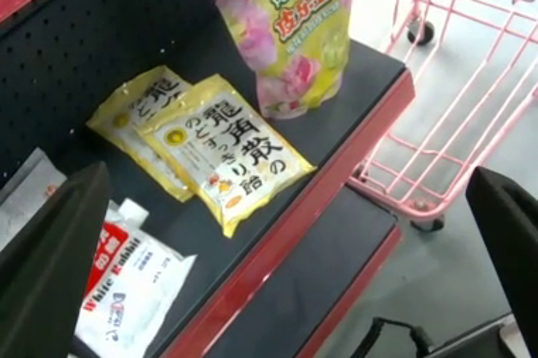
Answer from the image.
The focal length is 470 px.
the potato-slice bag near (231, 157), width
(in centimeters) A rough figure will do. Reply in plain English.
I'd estimate 12 centimetres.
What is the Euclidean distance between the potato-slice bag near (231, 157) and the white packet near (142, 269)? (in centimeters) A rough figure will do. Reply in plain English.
Approximately 16 centimetres.
